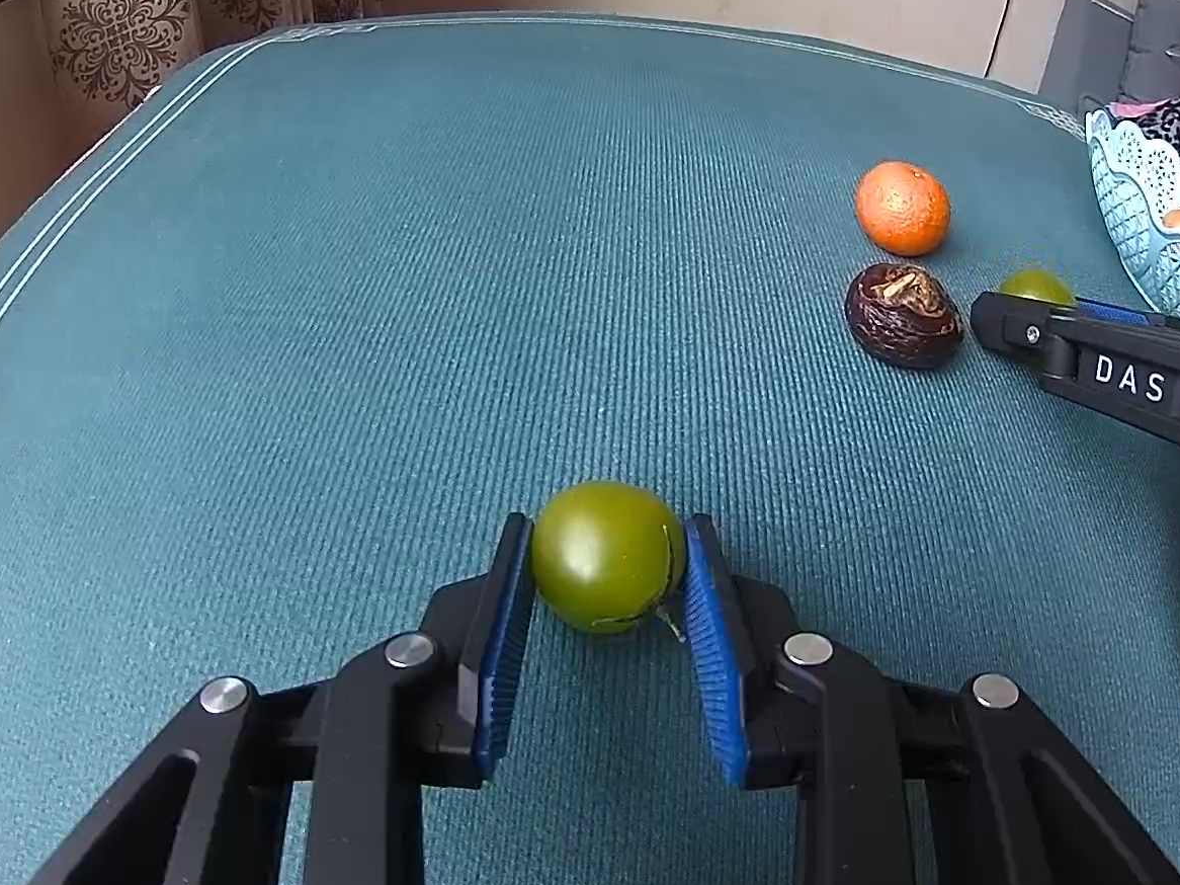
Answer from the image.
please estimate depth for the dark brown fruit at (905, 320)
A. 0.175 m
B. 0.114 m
A.

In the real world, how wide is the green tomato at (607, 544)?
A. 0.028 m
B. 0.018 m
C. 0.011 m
A.

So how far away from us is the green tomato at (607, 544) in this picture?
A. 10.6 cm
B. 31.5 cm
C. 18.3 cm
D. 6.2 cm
A.

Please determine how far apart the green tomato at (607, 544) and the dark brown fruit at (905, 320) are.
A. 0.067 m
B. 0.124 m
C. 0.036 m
B.

